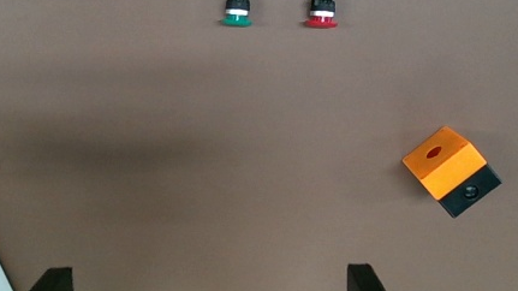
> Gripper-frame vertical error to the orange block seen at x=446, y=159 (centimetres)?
Down: 4.8 cm.
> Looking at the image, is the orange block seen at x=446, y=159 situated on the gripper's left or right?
Right.
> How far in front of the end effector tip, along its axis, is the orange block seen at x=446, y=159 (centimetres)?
36.9 cm.
